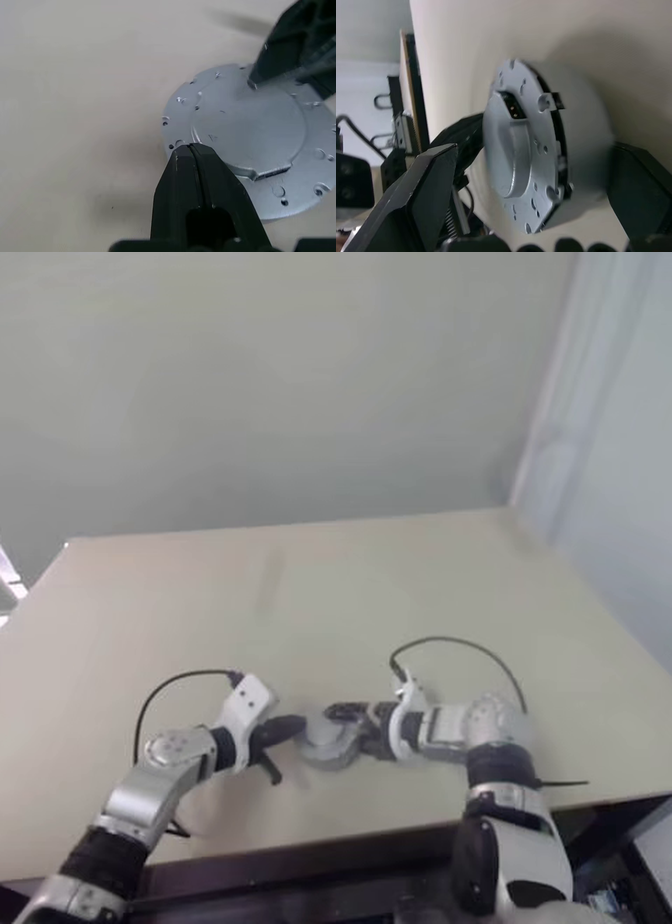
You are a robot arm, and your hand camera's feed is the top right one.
Of the spot at (x=349, y=173) and the spot at (x=445, y=150), which one is farther from the camera?
A: the spot at (x=349, y=173)
B: the spot at (x=445, y=150)
=> A
Of the spot at (x=660, y=119) and the spot at (x=362, y=185), which has the smaller depth?
A: the spot at (x=660, y=119)
B: the spot at (x=362, y=185)
=> A
Looking at this photo, what's the depth of the spot at (x=504, y=88)?
A: 2.1in
B: 4.2in
C: 8.5in
D: 1.0in
=> B
Estimate the real-world distance between the motor housing at (x=583, y=134) and the spot at (x=349, y=173).
A: 11.1in
B: 6.3in
=> B
What's the depth to the motor housing at (x=583, y=134)?
A: 3.0in
B: 1.5in
=> A
How far is the spot at (x=657, y=233) to the spot at (x=362, y=185)?
A: 3.9in
B: 2.1in
C: 7.0in
D: 1.2in
=> C
